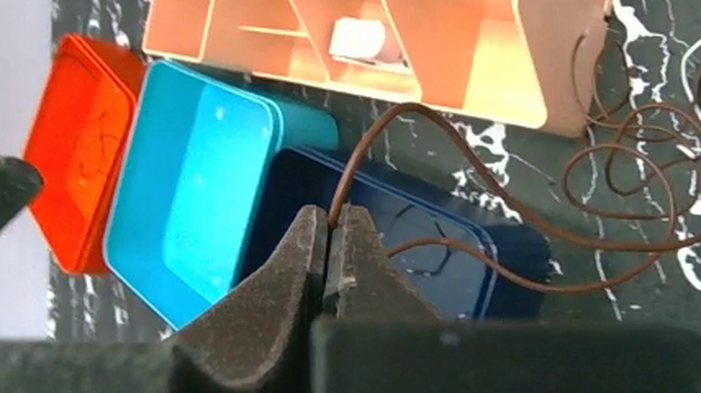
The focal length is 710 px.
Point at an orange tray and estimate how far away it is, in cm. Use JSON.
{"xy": [85, 112], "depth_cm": 77.4}
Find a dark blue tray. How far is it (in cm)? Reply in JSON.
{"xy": [520, 248], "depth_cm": 36.3}
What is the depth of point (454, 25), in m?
0.413
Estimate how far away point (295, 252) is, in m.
0.112
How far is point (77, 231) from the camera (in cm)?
72.8
